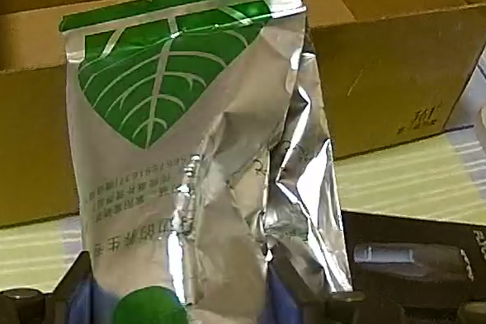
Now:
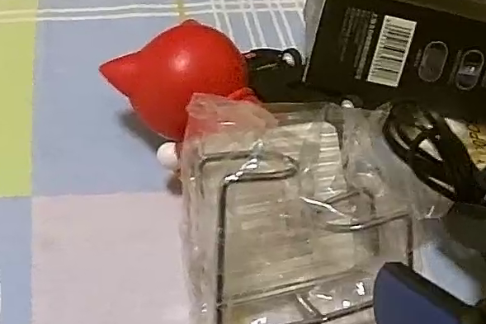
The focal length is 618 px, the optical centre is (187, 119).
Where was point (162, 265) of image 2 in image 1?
out of view
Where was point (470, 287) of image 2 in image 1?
out of view
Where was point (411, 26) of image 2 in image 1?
hidden
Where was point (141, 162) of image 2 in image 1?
out of view
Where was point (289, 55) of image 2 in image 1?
hidden
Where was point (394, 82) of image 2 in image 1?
out of view
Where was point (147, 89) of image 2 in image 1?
out of view
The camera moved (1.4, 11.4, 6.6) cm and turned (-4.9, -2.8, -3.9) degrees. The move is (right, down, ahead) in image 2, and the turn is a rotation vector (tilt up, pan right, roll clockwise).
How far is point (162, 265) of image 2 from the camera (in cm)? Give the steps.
Same point in image 1: out of view, so can't triangulate
Estimated depth ≈ 21.3 cm
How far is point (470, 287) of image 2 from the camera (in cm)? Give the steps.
Same point in image 1: out of view, so can't triangulate
Estimated depth ≈ 21.2 cm
